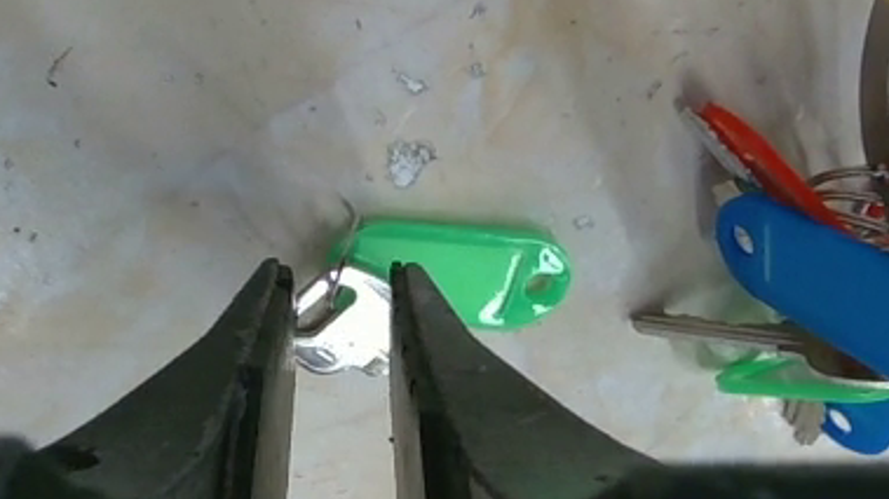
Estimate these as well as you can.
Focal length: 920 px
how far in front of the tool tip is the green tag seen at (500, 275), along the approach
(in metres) Around 0.015 m
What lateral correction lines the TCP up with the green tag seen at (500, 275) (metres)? Right by 0.029 m
